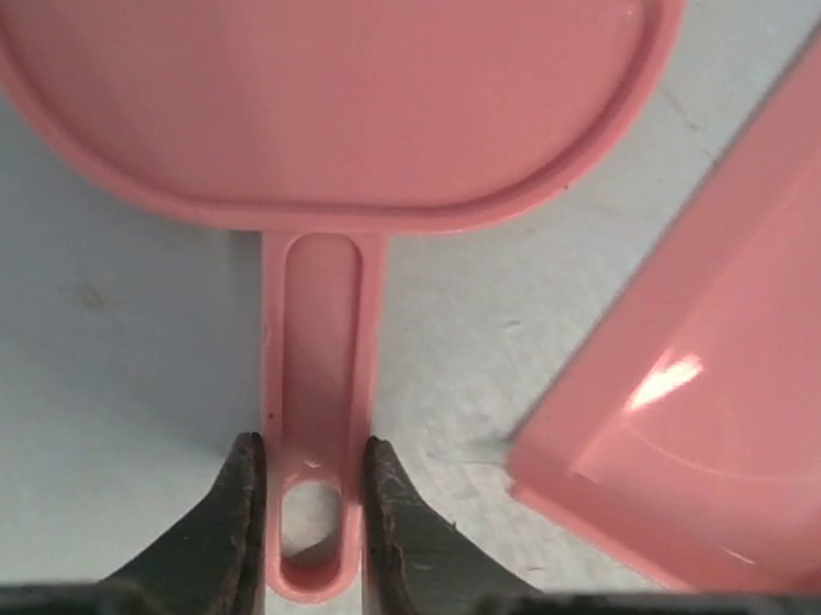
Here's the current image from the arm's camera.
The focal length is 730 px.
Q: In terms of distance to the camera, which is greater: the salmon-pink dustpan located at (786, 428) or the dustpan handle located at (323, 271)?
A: Of the salmon-pink dustpan located at (786, 428) and the dustpan handle located at (323, 271), the more distant from the viewpoint is the salmon-pink dustpan.
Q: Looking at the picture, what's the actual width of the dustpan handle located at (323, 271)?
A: To grasp the dustpan handle located at (323, 271), the gripper must open about 2.1 cm.
